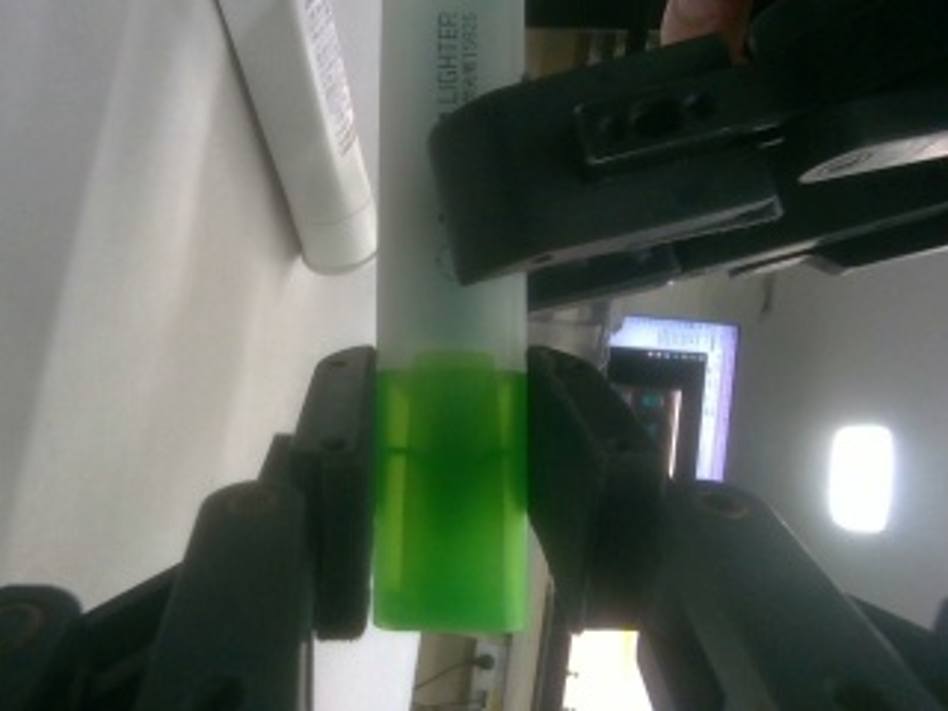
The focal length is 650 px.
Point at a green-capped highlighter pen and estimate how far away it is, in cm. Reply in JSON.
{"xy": [448, 434], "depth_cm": 8.1}
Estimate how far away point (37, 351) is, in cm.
10.7
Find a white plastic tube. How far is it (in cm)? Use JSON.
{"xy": [306, 119], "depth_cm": 15.7}
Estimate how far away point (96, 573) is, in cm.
12.7
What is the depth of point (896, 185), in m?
0.113
